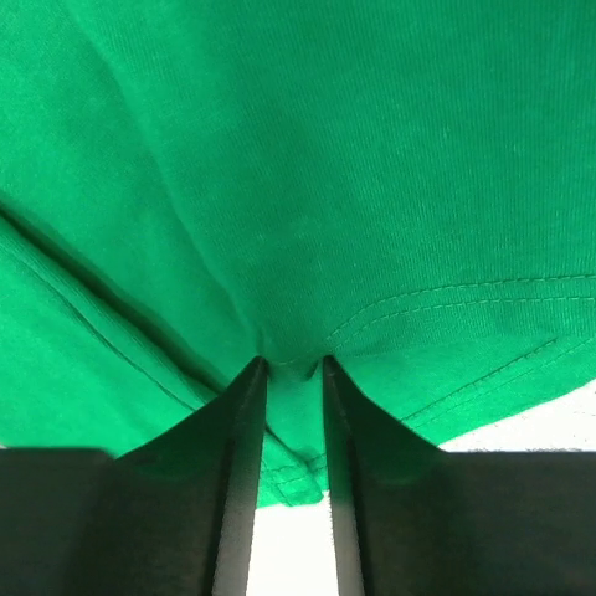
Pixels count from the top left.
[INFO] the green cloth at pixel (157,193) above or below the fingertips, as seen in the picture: Above
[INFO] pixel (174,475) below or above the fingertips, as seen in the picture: Below
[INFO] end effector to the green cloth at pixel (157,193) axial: 1.5 cm
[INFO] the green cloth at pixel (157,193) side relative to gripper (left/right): Left
